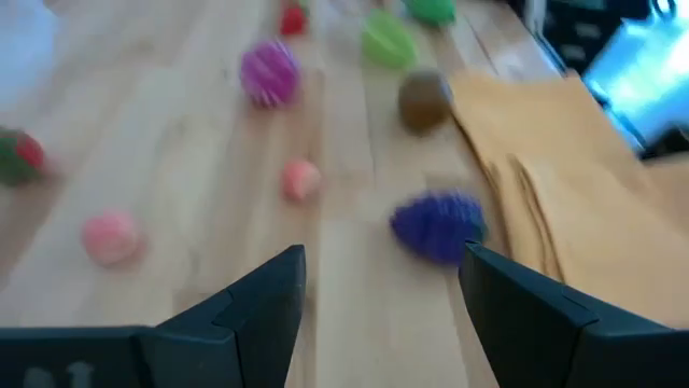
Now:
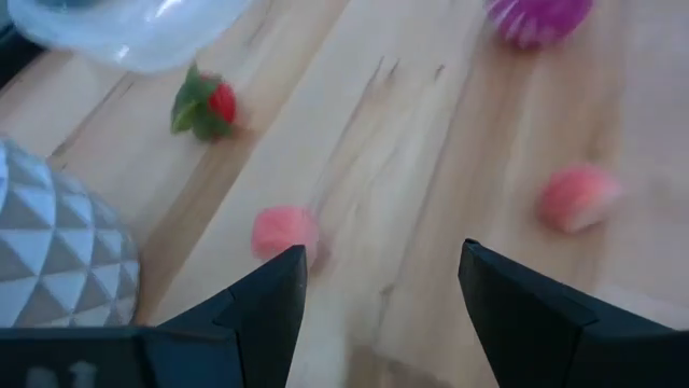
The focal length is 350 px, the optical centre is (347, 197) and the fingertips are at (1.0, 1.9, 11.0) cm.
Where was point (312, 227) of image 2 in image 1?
[135, 225]
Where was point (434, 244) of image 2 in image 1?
[225, 219]
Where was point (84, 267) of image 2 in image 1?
out of view
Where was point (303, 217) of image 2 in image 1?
[124, 216]
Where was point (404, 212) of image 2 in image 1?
[202, 205]
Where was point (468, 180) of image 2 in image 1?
[242, 180]
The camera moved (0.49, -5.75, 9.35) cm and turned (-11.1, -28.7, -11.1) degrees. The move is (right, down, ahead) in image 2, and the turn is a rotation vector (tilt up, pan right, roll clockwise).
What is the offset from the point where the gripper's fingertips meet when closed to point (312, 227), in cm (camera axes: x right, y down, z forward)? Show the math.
Same point in image 1: (135, 225)
Lens distortion: small
Without the rotation = (135, 225) rotated by (11.1, 28.7, 11.1) degrees = (335, 137)
Parallax in y = 137 - 227 = -90 px
Pixels from centre = 137 - 197 = -60 px
Depth = (focal length × move down - pixels from centre × move ahead) / parallax = (350 × (-5.75) - (-60) × 9.35) / (-90) = (-2012.5 - (-561)) / (-90) = -1451.5 / (-90) = 16.1 cm
Right of the camera = (x - centre x) × depth / focal length = (312 - 347) × 16.1 / 350 = -1.6 cm
Down from the camera = (y - centre y) × depth / focal length = (227 - 197) × 16.1 / 350 = 1.4 cm
Offset = (right, down, depth) - fingertips = (-1.6, 1.4, 16.1) - (1.0, 1.9, 11.0) = (-2.6, -0.5, 5.1) cm
Between the fingers? no
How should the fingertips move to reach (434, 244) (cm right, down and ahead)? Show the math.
Same point in image 1: (225, 219)
Lens distortion: small
Without the rotation = (225, 219) rotated by (11.1, 28.7, 11.1) degrees = (409, 144)
Parallax in y = 144 - 244 = -100 px
Pixels from centre = 144 - 197 = -53 px
Depth = (focal length × move down - pixels from centre × move ahead) / parallax = (350 × (-5.75) - (-53) × 9.35) / (-100) = (-2012.5 - (-495.55)) / (-100) = -1516.95 / (-100) = 15.2 cm
Right of the camera = (x - centre x) × depth / focal length = (434 - 347) × 15.2 / 350 = 3.8 cm
Down from the camera = (y - centre y) × depth / focal length = (244 - 197) × 15.2 / 350 = 2.0 cm
Offset = (right, down, depth) - fingertips = (3.8, 2.0, 15.2) - (1.0, 1.9, 11.0) = (2.8, 0.1, 4.2) cm
Between the fingers? no
